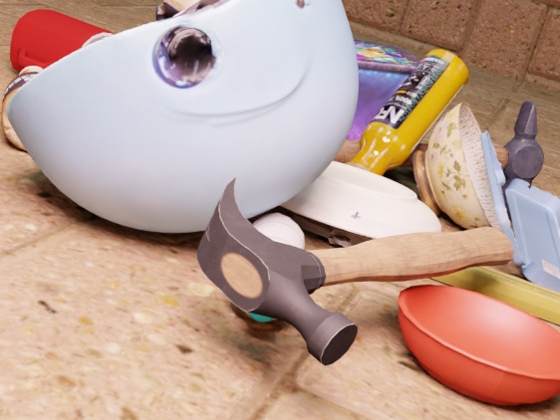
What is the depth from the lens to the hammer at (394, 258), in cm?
60.7
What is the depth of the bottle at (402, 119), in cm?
95.1
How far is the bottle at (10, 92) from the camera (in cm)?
86.6
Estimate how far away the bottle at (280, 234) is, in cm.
62.2
